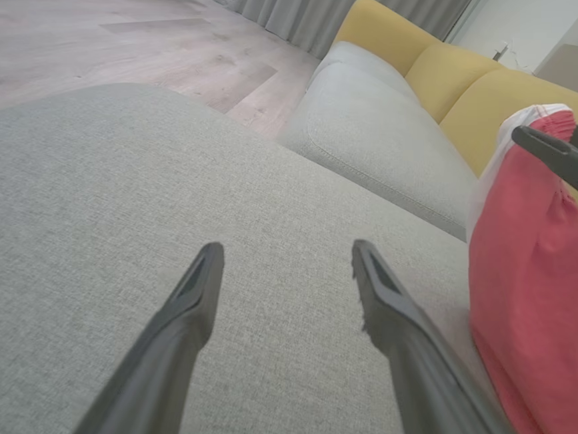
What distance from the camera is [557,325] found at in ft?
0.670

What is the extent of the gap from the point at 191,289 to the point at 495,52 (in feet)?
8.457

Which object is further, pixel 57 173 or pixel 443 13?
pixel 443 13

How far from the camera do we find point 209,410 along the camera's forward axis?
6.11 inches

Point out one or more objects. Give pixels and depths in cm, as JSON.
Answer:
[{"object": "garment", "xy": [530, 280], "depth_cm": 20.9}, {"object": "grey sofa seat", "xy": [378, 123], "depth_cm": 79.0}]

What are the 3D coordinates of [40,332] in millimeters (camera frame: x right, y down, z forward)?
(-118, 55, 149)

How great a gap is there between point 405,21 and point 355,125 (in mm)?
2300

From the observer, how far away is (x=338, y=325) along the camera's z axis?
22.6 centimetres

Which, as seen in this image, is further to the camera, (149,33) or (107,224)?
(149,33)

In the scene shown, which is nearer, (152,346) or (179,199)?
(152,346)

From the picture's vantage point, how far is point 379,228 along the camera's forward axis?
0.363m

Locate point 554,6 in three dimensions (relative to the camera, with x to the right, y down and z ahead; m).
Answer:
(1.380, -1.097, 1.653)

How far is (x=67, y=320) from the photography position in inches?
6.19

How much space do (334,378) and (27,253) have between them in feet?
0.622

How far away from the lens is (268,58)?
7.916 feet

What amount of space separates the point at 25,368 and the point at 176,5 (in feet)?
9.363

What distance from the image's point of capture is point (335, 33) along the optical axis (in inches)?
129.99

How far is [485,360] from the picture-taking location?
0.255 m
